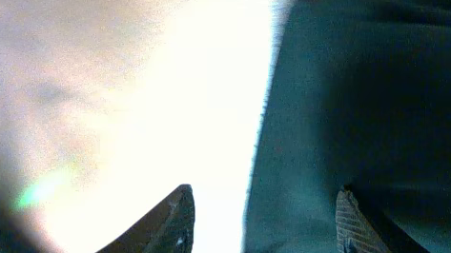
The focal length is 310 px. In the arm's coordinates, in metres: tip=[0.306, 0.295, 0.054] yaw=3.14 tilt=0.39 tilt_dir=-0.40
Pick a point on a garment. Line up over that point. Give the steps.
Garment: pixel (419, 112)
Going straight down, the gripper lands at: (309, 135)
Gap right in the image ≈ 0.046 m
Gap up in the image ≈ 0.018 m
Image right, in the arm's axes = (cos(yaw), sin(yaw)) = (cos(3.14), sin(3.14)) = (-1.000, 0.002)
Image up, in the arm's axes = (-sin(yaw), cos(yaw)) = (-0.002, -1.000)
Move = gap right × image right + gap up × image up = 0.046 × (-1.000, 0.002) + 0.018 × (-0.002, -1.000) = (-0.046, -0.018) m
New position = tip + move = (0.306, 0.295) + (-0.046, -0.018) = (0.260, 0.277) m
Length of the move = √((-0.046)² + (-0.018)²) = 0.049 m
Already lined up (within 0.02 m)? 0.049 ≥ 0.02, so no
